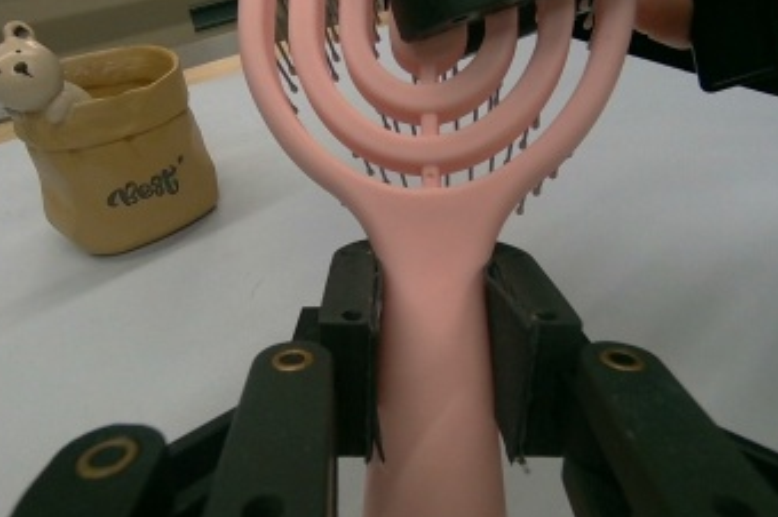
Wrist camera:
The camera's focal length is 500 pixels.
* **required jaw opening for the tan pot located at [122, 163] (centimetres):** 7.3
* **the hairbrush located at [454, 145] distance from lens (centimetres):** 8.0
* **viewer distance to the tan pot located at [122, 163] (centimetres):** 22.3
